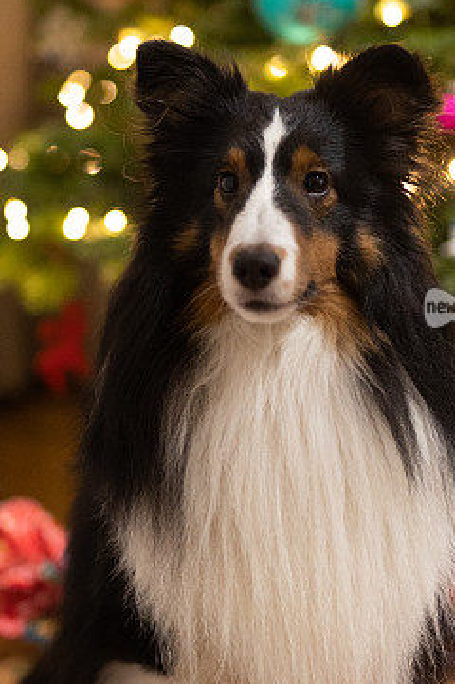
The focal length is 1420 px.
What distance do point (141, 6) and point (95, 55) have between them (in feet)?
1.67

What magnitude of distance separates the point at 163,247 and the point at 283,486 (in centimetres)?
27

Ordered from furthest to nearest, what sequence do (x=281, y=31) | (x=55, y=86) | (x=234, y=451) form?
(x=55, y=86) → (x=281, y=31) → (x=234, y=451)

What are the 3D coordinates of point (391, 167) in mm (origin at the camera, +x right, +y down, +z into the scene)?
(166, -176, 1431)

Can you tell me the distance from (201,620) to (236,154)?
18.9 inches

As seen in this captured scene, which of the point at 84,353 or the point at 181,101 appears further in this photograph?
the point at 84,353

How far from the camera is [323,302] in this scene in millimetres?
1394

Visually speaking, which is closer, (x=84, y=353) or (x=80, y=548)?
(x=80, y=548)

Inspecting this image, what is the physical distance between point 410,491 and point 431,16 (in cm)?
126

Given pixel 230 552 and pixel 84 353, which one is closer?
pixel 230 552

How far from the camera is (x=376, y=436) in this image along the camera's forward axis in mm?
1423

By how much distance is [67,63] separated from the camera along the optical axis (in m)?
3.19

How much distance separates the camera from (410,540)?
57.7 inches

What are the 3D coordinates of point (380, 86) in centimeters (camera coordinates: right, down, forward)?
(15, -25, 141)

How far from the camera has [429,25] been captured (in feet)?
7.98

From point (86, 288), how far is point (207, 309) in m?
2.00

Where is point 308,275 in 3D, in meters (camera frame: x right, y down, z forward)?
(0.08, -0.06, 1.36)

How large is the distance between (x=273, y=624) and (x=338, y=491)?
156 mm

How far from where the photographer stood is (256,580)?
144 cm

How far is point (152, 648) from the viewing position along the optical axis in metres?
1.52

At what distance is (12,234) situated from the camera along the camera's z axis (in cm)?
252

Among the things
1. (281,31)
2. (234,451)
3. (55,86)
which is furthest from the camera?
(55,86)

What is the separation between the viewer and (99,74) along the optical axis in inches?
97.9
